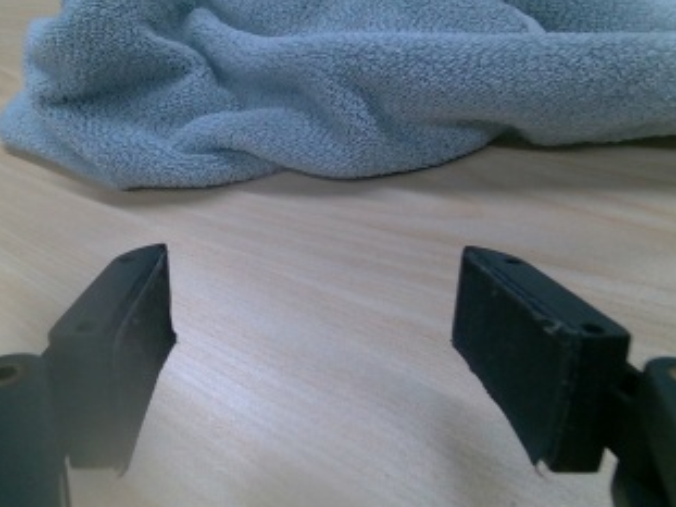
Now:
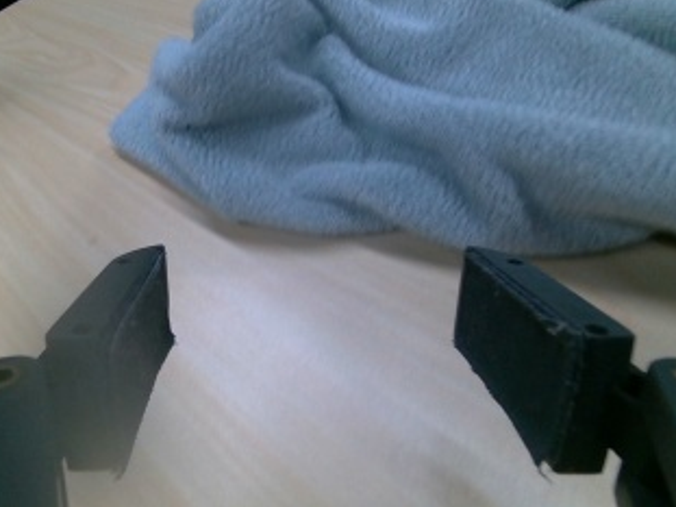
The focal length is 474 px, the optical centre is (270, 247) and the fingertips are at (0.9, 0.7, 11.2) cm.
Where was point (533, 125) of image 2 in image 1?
[369, 43]
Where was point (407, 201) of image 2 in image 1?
[277, 136]
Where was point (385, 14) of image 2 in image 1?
out of view
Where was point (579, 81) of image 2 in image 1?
[417, 21]
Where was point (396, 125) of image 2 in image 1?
[259, 69]
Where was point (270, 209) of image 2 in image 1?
[153, 167]
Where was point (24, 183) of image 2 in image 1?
out of view
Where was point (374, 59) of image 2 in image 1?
[240, 24]
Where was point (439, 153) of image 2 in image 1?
[300, 88]
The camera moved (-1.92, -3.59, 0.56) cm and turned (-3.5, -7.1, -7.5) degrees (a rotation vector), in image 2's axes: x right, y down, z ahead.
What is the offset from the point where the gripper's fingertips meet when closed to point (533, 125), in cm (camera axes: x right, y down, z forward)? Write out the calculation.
In image 1: (369, 43)
Lens distortion: small
Without the rotation = (369, 43) rotated by (3.5, 7.1, 7.5) degrees = (466, 19)
Disparity in y = 19 − 125 = -106 px
Pixels from centre = 19 − 247 = -228 px
Depth = (focal length × move down − pixels from centre × move ahead) ÷ disparity = (474 × (-3.59) − (-228) × 0.56) ÷ (-106) = (-1701.66 − (-127.68)) ÷ (-106) = -1573.98 ÷ (-106) = 14.8 cm
Right of the camera = (x − centre x) × depth ÷ focal length = (533 − 270) × 14.8 ÷ 474 = 8.2 cm
Down from the camera = (y − centre y) × depth ÷ focal length = (125 − 247) × 14.8 ÷ 474 = -3.8 cm
Offset = (right, down, depth) − fingertips = (8.2, -3.8, 14.8) − (0.9, 0.7, 11.2) = (7.3, -4.5, 3.6) cm
Between the fingers? no
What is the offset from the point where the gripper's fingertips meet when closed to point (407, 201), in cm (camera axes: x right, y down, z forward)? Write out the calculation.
In image 1: (277, 136)
Lens distortion: small
Without the rotation = (277, 136) rotated by (3.5, 7.1, 7.5) degrees = (353, 109)
Disparity in y = 109 − 201 = -92 px
Pixels from centre = 109 − 247 = -138 px
Depth = (focal length × move down − pixels from centre × move ahead) ÷ disparity = (474 × (-3.59) − (-138) × 0.56) ÷ (-92) = (-1701.66 − (-77.28)) ÷ (-92) = -1624.38 ÷ (-92) = 17.7 cm
Right of the camera = (x − centre x) × depth ÷ focal length = (407 − 270) × 17.7 ÷ 474 = 5.1 cm
Down from the camera = (y − centre y) × depth ÷ focal length = (201 − 247) × 17.7 ÷ 474 = -1.7 cm
Offset = (right, down, depth) − fingertips = (5.1, -1.7, 17.7) − (0.9, 0.7, 11.2) = (4.2, -2.4, 6.5) cm
Between the fingers? no
